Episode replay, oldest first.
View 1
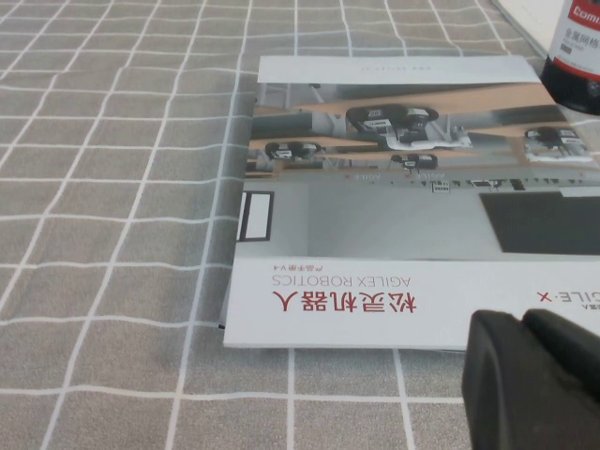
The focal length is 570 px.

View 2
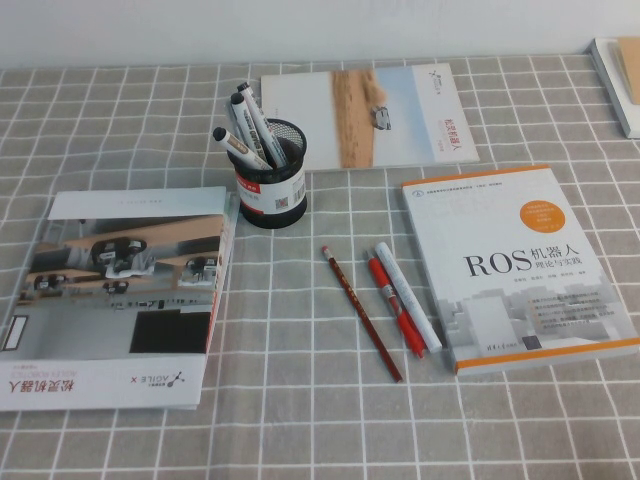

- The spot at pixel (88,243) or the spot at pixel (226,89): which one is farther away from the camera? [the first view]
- The spot at pixel (226,89)
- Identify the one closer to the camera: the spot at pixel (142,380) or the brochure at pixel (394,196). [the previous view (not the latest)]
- The spot at pixel (142,380)
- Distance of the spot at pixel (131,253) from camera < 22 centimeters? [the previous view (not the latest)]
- No
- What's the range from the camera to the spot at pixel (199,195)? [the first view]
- 35.5 centimeters
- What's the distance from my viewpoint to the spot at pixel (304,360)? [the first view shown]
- 25.8 centimeters
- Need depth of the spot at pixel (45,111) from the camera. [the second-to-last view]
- 43.9 centimeters
